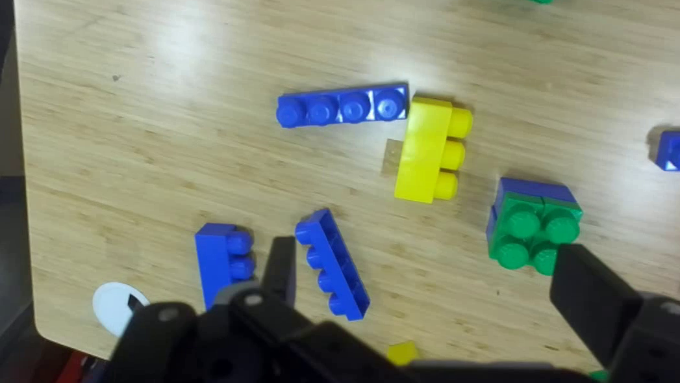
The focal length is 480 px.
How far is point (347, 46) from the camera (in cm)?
46.4
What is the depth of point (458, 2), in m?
0.427
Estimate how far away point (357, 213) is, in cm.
53.1
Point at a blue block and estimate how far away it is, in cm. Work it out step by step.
Pixel: (317, 231)
Edges: (309, 216), (358, 319)
Size in the image = sqrt((358 - 309)**2 + (319 - 216)**2) = 114 px
Actual size ~ 13.3 cm
Distance = focal length * actual size / size in the image = 480 * 13.3 / 114 = 56.0 cm
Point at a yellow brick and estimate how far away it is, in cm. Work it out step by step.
Pixel: (438, 121)
Edges: (424, 202), (443, 100)
Size in the image = sqrt((443 - 424)**2 + (202 - 100)**2) = 104 px
Actual size ~ 10.0 cm
Distance = focal length * actual size / size in the image = 480 * 10.0 / 104 = 46.2 cm
